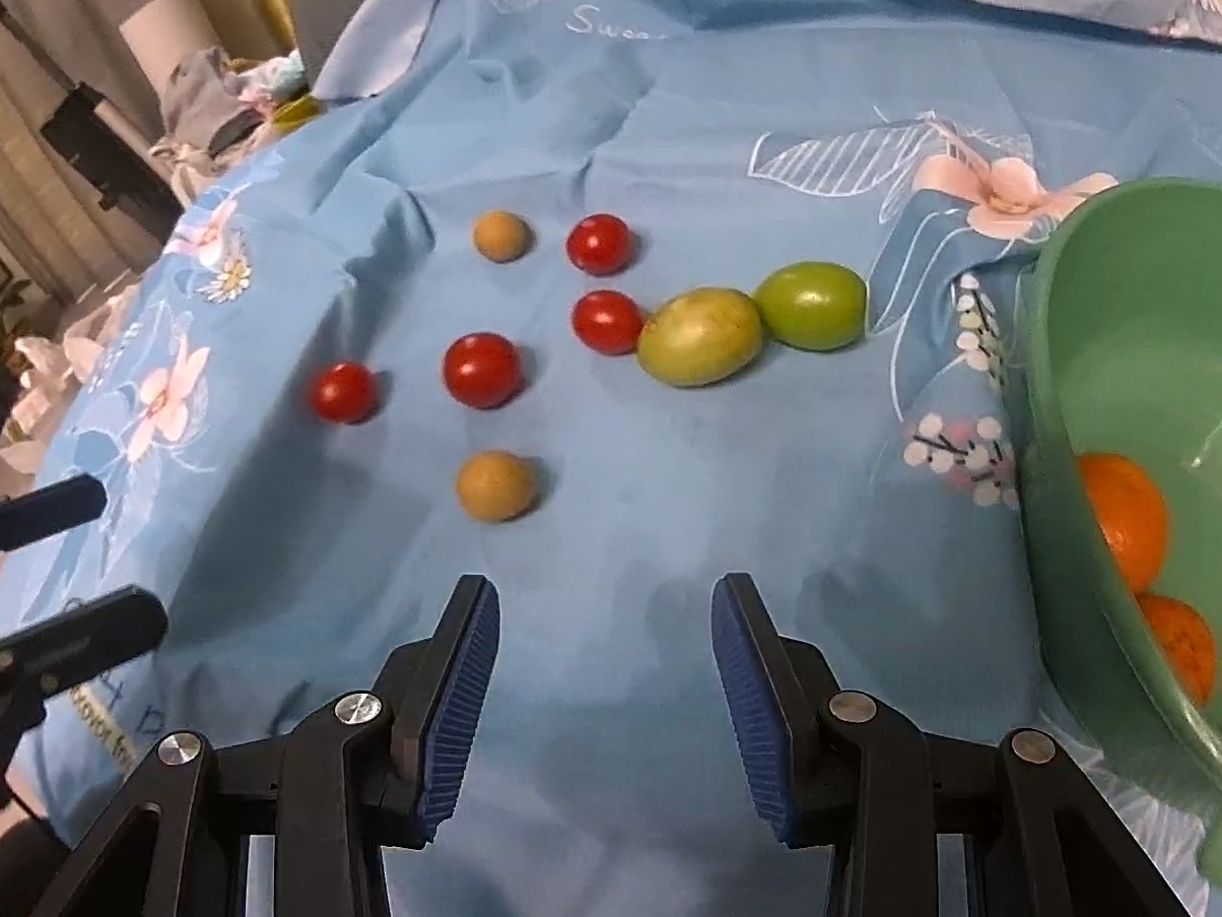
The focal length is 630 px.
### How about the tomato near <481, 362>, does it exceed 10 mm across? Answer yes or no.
yes

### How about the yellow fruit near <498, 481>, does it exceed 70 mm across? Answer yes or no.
no

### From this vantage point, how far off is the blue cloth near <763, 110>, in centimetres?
33.0 cm

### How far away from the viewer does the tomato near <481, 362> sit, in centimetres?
24.1 cm

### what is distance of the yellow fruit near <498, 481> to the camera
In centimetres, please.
20.8 cm

